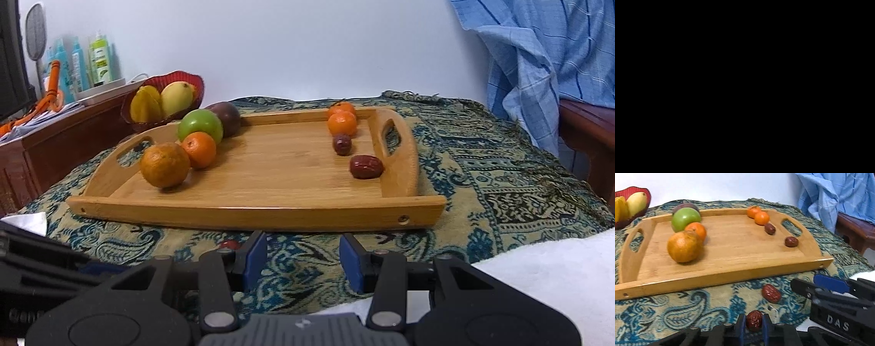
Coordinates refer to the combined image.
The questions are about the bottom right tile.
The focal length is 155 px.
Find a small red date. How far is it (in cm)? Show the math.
Location: (754, 320)
Endpoints: (753, 332), (755, 310)
Size in the image = √((755 − 753)² + (332 − 310)²) = 22 px
True size ≈ 2.1 cm
Depth = focal length × true size ÷ size in the image = 155 × 2.1 ÷ 22 = 14.8 cm
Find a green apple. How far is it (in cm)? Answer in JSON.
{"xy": [685, 218], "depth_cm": 24.3}
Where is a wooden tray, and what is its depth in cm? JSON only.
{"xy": [722, 278], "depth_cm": 20.1}
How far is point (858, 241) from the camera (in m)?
0.566
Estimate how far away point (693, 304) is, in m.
0.186
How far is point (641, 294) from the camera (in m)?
0.164
